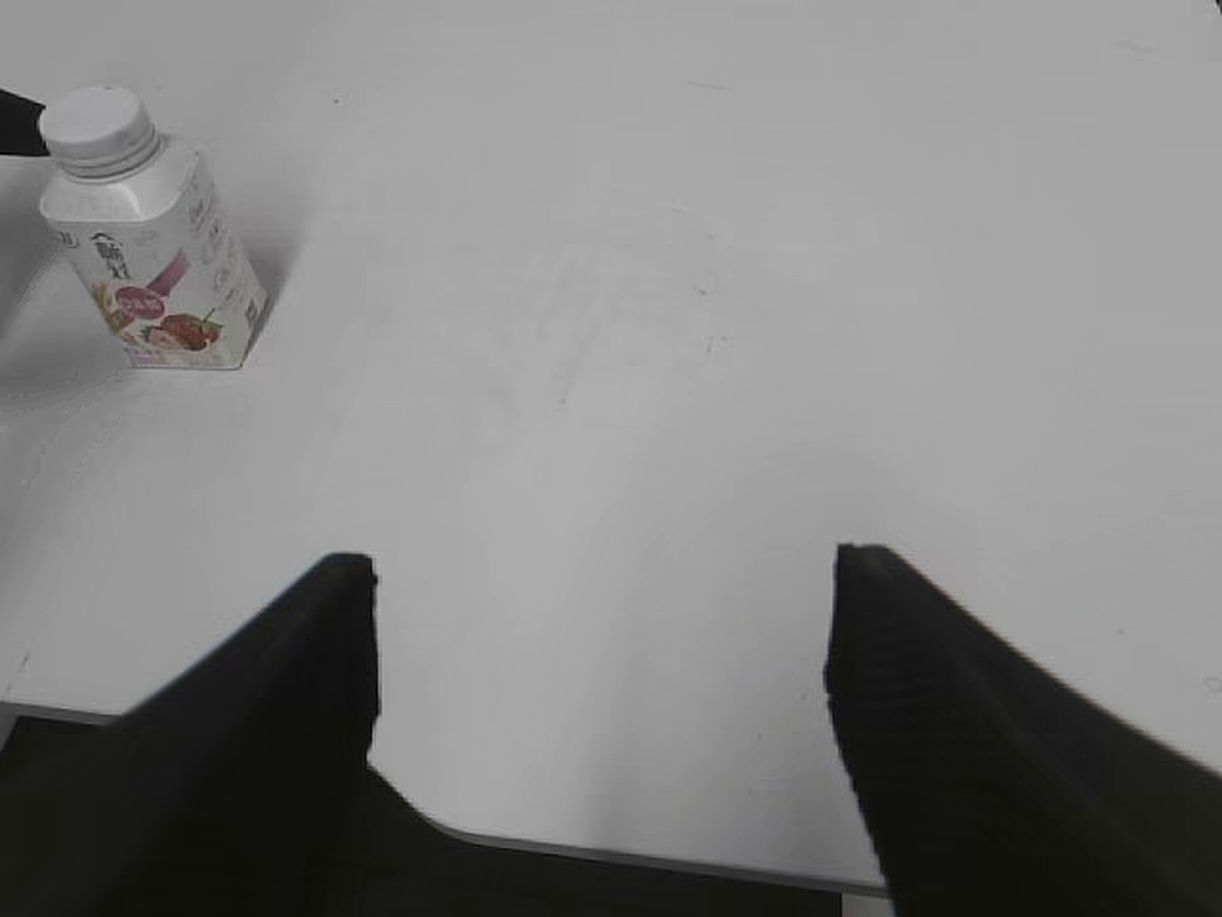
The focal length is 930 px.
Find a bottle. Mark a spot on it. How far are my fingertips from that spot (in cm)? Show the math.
Where the fingertips would meet: pixel (606, 620), depth ≈ 12.1 cm
Bottle: pixel (153, 241), depth ≈ 38.4 cm
Forward = object depth - fingertip depth = 38.4 - 12.1 = 26.3 cm
Right of the fingertips ≈ -18.7 cm
Down from the fingertips ≈ -10.0 cm
Distance = √(forward² + right² + down²) = √(26.3² + (-18.7)² + (-10.0)²) = 33.8 cm
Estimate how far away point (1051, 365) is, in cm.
43.1
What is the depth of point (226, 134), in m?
0.549
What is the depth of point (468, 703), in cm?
34.5
